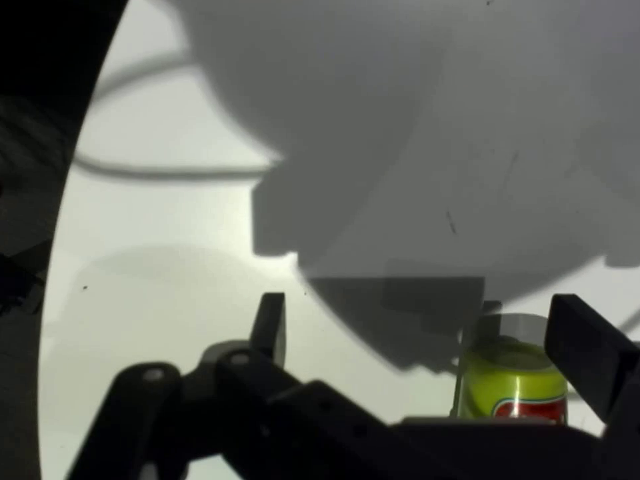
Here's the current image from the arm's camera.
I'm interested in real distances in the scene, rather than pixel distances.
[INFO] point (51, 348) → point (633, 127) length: 10.3 inches
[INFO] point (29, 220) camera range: 38.8 inches
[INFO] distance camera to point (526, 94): 7.2 inches
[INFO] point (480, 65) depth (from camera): 7.1 inches
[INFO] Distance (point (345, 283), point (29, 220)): 38.5 inches
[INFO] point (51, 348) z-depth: 8.8 inches
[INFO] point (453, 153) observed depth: 7.5 inches
